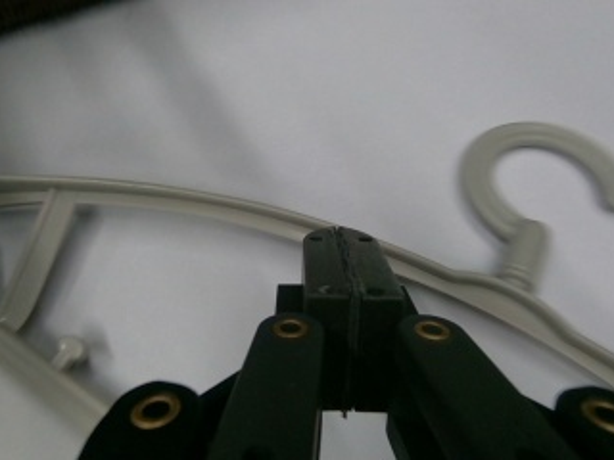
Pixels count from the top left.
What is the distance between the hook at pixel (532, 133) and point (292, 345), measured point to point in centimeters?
roughly 17.2 centimeters

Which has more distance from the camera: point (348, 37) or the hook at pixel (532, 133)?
point (348, 37)

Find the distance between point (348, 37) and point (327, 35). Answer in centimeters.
roughly 1.1 centimeters

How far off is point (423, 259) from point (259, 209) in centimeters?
roughly 6.5 centimeters

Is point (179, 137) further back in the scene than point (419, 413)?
yep

